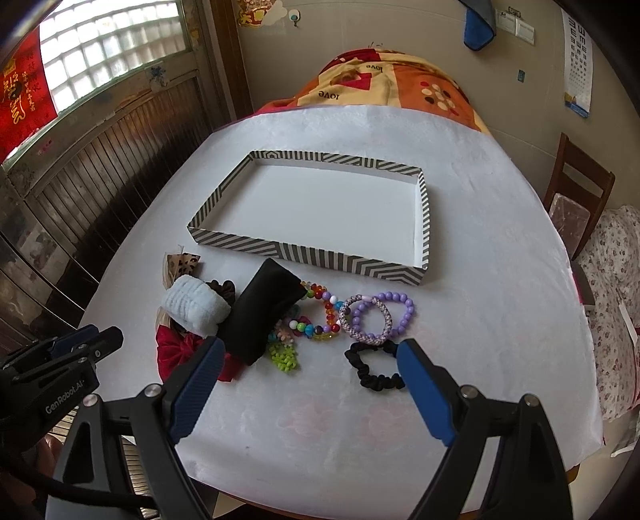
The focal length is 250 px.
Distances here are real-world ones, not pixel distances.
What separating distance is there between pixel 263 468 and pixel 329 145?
0.554 m

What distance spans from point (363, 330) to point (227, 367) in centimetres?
15.0

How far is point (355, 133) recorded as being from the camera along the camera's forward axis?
0.463m

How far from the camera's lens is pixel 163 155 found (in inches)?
21.27

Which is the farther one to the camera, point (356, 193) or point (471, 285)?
point (356, 193)

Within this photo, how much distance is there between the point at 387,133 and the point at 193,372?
1.803 feet

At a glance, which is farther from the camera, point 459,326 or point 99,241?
point 99,241

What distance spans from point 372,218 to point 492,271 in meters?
0.201

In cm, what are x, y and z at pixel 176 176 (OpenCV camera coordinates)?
(-31.3, -23.0, 48.5)

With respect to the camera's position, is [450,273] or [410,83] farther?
[410,83]

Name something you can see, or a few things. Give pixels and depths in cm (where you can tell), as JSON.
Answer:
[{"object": "white fluffy band", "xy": [196, 306]}, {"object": "black scrunchie", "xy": [374, 369], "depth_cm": 23.1}, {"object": "wooden chair", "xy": [576, 199]}, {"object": "white table", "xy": [499, 280], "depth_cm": 27.4}, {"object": "striped shallow box", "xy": [303, 251], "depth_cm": 28.8}, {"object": "black pouch", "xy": [263, 312], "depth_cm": 23.7}]

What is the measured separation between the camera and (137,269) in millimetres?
336

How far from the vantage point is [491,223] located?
1.104 feet

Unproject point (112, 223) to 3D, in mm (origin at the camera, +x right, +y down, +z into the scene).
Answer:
(-463, -119, 432)

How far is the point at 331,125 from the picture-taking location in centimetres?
48.0

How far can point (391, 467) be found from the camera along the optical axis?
0.171m

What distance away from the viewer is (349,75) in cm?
53.5

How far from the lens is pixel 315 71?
2.138 feet
